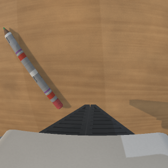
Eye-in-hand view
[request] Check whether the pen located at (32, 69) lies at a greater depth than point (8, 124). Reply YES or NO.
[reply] NO
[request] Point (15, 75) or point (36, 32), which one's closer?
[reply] Point (36, 32)
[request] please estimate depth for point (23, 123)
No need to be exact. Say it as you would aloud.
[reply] Seven inches
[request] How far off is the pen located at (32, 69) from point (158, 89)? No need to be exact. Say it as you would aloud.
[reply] Six inches
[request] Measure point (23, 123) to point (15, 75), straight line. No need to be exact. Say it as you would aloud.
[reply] Three inches
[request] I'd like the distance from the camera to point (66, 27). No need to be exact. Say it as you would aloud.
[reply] Five inches
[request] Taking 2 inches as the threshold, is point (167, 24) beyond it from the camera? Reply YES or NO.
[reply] YES
